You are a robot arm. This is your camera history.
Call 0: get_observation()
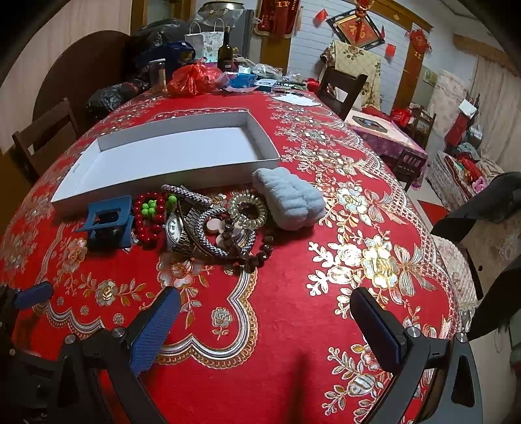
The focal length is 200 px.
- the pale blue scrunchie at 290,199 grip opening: 5 cm
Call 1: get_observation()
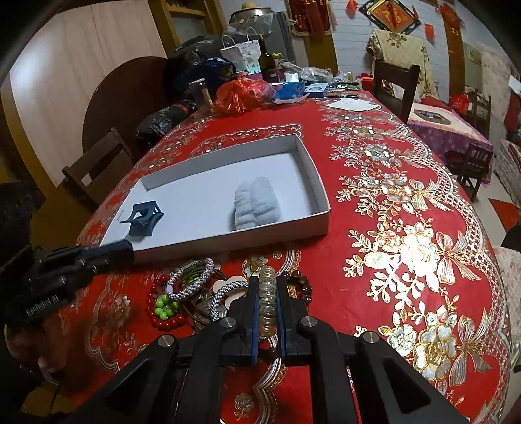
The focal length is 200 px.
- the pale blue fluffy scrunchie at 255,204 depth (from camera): 21 cm
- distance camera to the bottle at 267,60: 67 cm
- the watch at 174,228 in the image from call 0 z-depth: 17 cm
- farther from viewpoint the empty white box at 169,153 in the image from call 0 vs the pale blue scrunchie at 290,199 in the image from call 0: The empty white box
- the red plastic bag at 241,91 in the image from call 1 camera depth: 59 cm
